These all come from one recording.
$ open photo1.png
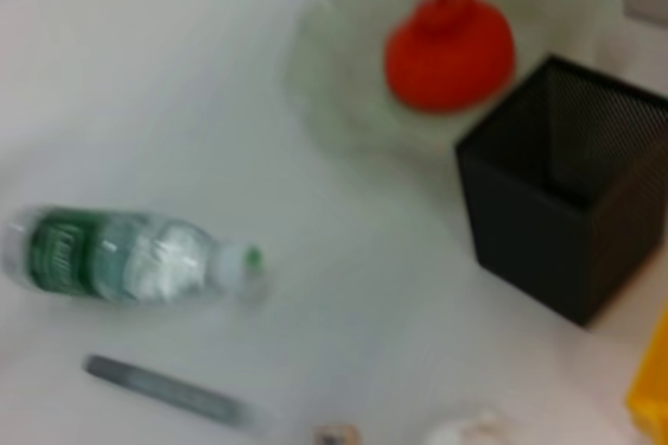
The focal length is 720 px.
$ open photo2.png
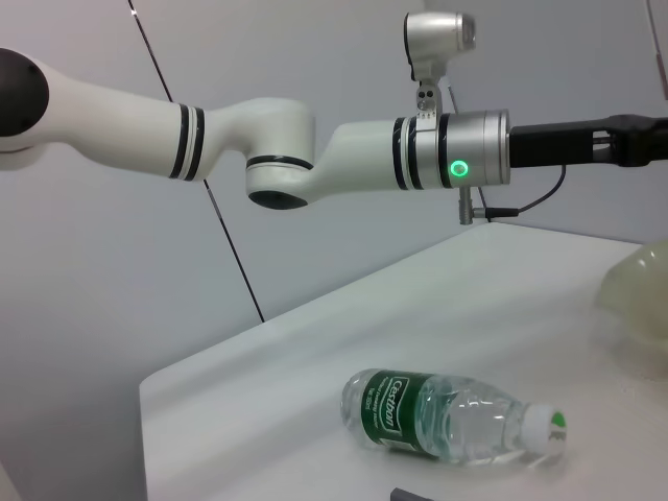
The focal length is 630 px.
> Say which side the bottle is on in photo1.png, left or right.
left
